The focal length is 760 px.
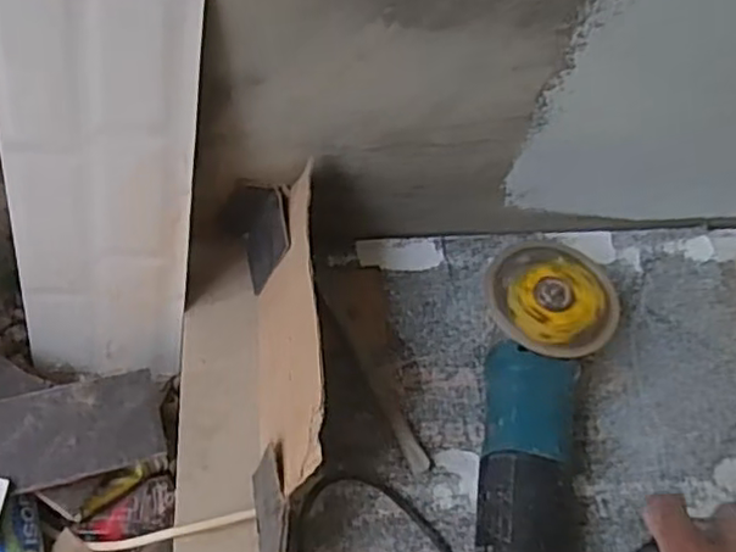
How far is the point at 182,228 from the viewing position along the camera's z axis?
58.4 cm

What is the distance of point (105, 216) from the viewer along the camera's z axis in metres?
0.57

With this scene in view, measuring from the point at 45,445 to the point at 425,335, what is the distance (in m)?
0.33

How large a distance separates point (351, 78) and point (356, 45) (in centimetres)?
3.1

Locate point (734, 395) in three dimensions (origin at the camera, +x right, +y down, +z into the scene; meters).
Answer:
(0.287, 0.094, 0.664)

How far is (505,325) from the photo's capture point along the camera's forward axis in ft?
1.98

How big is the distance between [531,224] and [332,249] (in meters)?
0.18

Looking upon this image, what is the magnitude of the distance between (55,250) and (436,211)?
33.2 centimetres

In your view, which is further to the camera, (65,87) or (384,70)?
(384,70)

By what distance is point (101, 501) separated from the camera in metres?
0.63

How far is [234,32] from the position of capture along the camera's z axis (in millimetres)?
484

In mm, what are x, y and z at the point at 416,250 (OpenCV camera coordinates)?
(40, -25, 707)

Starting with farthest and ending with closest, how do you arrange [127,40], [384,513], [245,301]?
[245,301] > [384,513] > [127,40]

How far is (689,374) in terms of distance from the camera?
674 millimetres

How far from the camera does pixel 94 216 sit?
568 mm

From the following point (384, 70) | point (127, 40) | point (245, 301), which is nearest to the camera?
point (127, 40)

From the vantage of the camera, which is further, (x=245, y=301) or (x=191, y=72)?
(x=245, y=301)

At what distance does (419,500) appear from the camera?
604mm

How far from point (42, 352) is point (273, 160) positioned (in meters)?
0.29

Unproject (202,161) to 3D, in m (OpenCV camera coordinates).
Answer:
(-0.135, -0.093, 0.595)

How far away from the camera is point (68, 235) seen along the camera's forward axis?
57.6cm

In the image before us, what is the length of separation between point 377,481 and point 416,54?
323 mm

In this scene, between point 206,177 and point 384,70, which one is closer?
point 384,70
